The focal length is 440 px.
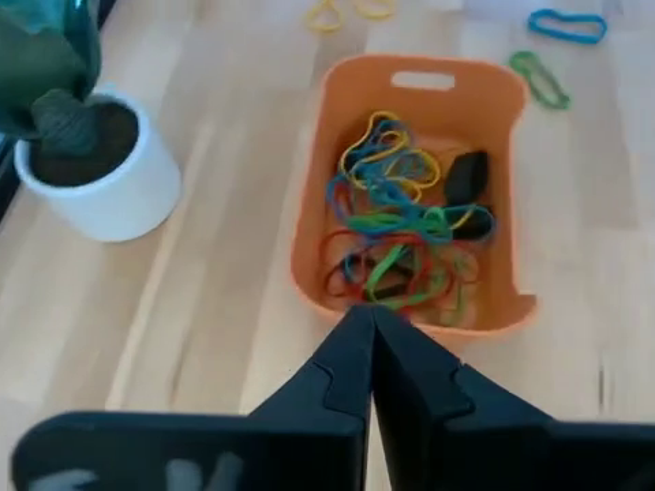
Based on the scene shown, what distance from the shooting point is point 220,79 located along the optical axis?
435 mm

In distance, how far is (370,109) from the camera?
0.358 metres

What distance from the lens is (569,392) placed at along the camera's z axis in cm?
29.5

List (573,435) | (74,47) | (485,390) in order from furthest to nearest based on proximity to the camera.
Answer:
(74,47) > (485,390) > (573,435)

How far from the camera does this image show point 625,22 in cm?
45.0

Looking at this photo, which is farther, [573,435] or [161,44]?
[161,44]

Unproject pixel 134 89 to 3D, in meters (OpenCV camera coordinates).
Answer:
(-0.191, -0.155, 0.432)

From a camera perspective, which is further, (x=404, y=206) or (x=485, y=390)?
(x=404, y=206)

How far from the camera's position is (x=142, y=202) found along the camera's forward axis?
33.3 cm

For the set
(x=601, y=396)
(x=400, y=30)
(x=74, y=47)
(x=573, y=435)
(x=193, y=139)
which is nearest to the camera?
(x=573, y=435)

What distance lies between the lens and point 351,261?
1.049 feet

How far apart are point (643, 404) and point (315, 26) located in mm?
436

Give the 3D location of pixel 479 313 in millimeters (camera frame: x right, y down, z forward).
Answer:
(108, 48, 316)

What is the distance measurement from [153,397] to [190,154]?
209mm

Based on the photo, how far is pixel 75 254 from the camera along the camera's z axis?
35.2cm

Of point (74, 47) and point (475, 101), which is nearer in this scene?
point (74, 47)

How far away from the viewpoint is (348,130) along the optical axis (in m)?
0.358

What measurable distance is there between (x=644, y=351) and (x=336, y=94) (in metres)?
0.282

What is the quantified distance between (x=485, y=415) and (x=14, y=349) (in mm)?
366

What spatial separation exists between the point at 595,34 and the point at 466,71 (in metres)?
0.214

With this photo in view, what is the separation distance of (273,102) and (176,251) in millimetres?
170

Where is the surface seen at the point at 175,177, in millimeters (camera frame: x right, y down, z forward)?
(-127, -56, 365)

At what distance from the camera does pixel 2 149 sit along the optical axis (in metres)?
0.389
